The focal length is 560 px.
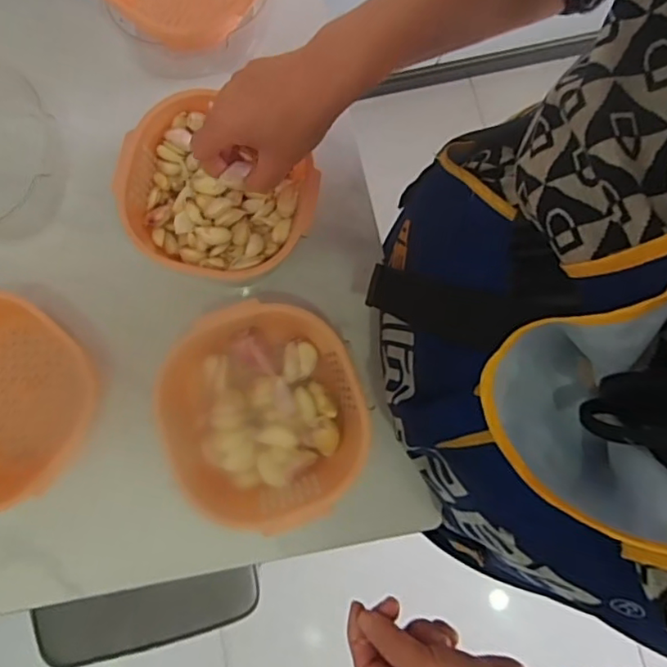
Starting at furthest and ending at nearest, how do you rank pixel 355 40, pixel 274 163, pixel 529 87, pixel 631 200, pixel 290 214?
pixel 529 87, pixel 290 214, pixel 274 163, pixel 355 40, pixel 631 200

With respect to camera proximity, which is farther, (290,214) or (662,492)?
(290,214)

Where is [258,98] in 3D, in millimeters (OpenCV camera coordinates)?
(-51, -156, 346)

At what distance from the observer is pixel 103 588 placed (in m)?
0.481

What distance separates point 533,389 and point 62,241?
1.366 feet

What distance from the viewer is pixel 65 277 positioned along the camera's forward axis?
47.9 centimetres

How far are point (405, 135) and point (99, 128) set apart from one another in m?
0.810

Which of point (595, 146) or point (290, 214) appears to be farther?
point (290, 214)

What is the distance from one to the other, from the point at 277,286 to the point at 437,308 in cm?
18.9

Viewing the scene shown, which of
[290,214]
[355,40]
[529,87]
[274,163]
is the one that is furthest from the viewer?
[529,87]

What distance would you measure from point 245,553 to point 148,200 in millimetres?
315

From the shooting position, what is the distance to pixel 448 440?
1.120 feet

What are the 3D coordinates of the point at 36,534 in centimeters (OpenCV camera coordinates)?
(-26.4, 17.4, 48.5)

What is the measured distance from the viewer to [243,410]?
475 mm

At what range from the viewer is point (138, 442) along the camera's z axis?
0.506 metres

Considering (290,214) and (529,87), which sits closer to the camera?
(290,214)

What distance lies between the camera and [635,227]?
8.85 inches

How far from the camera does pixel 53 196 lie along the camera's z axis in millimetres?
491

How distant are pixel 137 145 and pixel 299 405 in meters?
0.257

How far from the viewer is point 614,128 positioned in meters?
0.227

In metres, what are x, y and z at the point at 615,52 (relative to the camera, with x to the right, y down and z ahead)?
(0.111, -0.114, 0.230)

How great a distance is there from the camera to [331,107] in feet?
1.141

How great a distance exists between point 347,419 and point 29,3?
0.507m
